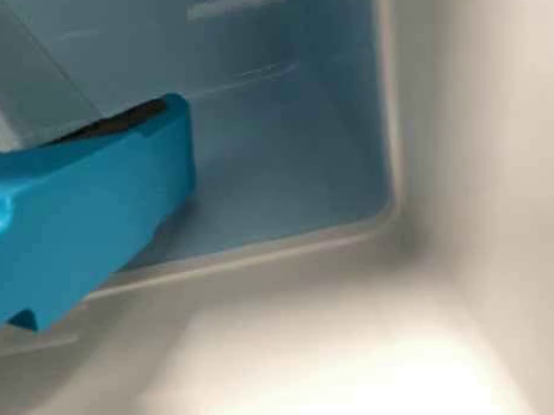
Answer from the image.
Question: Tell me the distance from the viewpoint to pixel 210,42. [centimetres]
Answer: ~24.8 centimeters

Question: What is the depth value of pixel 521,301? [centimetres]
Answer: ~9.4 centimeters

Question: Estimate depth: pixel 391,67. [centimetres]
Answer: ~14.0 centimeters

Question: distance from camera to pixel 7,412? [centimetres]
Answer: ~12.7 centimeters

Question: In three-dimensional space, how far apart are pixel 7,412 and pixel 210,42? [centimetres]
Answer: ~18.1 centimeters

